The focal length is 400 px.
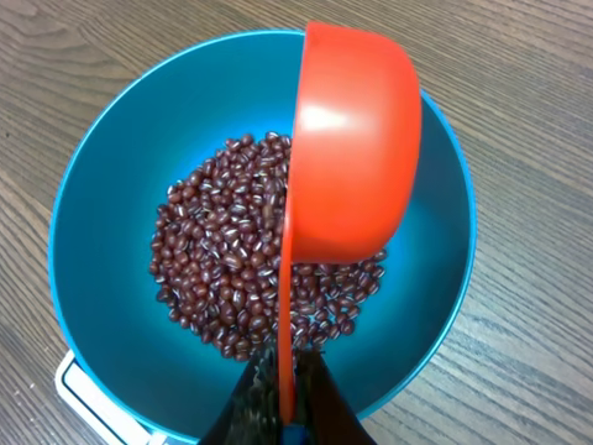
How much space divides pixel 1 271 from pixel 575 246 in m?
0.368

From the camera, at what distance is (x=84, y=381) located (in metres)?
0.230

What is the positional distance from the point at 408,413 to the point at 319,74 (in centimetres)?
19.2

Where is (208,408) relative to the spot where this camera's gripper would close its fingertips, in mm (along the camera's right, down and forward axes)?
(-34, 38, 60)

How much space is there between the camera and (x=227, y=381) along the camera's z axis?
0.181 meters

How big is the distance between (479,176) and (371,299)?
0.377ft

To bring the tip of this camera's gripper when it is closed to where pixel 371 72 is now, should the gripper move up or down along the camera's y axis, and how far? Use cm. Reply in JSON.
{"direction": "up", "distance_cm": 6.9}

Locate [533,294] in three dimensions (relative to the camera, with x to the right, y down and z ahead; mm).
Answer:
(133, 41, 224)

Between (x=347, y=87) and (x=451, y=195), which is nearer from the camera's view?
(x=347, y=87)

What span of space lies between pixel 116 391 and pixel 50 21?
34.0 cm

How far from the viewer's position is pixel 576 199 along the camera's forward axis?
235 millimetres

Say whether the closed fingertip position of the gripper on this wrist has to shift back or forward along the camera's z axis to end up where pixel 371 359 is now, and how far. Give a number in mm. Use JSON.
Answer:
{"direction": "forward", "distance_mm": 73}

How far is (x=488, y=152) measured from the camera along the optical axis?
25.1 cm

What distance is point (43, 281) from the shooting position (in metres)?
0.270

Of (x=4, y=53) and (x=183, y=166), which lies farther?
(x=4, y=53)

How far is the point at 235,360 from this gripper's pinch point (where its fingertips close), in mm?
107

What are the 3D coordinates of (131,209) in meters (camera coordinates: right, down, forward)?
(-0.083, -0.007, 0.201)

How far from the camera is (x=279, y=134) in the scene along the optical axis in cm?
22.3

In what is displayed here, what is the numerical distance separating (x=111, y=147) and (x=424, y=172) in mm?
140

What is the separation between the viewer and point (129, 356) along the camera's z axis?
16.4 cm

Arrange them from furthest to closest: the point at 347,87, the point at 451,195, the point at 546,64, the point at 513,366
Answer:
the point at 546,64
the point at 513,366
the point at 451,195
the point at 347,87

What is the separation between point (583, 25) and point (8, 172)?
16.70 inches

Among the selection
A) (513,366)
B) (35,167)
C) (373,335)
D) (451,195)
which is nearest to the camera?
(451,195)

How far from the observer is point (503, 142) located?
0.252 metres

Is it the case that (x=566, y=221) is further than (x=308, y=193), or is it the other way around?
(x=566, y=221)

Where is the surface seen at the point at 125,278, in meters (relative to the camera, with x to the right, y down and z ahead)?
(-0.082, 0.027, 0.192)

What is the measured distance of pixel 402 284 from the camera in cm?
18.6
